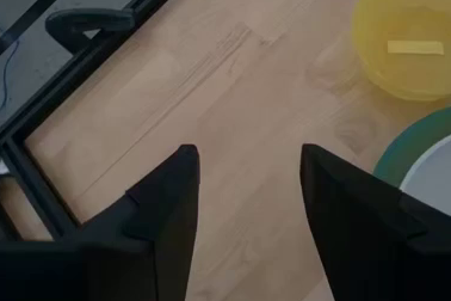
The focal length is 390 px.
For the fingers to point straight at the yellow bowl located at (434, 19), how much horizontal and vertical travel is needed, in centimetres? 18.7 centimetres to the right and 0.2 centimetres up
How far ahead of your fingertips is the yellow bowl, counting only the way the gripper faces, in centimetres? Around 25.8 centimetres
